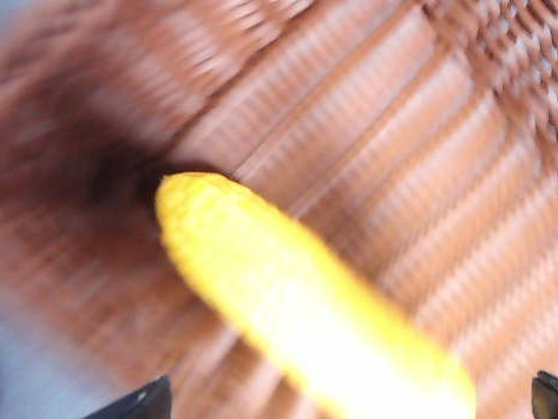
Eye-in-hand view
finger-to-corn cob at [316, 323] gap (cm): 8.9
